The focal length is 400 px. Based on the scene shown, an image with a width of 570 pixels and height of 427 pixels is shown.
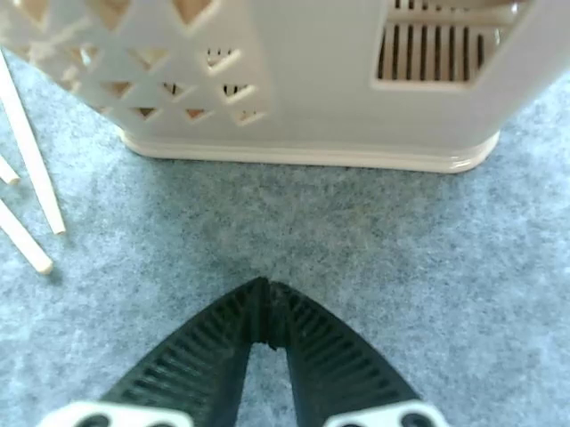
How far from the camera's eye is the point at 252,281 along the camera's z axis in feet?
0.410

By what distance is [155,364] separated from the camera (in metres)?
0.089

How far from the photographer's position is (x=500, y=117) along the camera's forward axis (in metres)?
0.107

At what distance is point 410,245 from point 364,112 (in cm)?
5.5

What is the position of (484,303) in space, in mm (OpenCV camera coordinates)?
(64, 30, 136)

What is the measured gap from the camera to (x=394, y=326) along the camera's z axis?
137 mm

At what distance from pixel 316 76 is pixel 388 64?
0.217ft

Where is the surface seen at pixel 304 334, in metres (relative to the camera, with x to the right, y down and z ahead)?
(0.002, 0.031, 0.102)

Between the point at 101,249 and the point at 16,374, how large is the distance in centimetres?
5.3

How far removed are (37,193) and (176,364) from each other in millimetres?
108

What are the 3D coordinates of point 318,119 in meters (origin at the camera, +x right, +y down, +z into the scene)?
(0.007, -0.027, 0.116)

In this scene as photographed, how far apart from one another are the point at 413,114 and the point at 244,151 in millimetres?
63

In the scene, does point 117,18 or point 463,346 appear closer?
point 117,18

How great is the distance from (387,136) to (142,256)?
0.097m

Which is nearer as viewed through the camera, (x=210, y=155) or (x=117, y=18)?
(x=117, y=18)

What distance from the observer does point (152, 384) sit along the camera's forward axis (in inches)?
3.27

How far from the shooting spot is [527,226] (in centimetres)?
13.9

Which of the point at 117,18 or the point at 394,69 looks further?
the point at 394,69

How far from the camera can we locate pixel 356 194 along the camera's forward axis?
0.147 metres

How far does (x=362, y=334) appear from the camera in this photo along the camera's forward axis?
0.137 meters

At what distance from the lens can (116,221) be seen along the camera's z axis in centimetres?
15.3
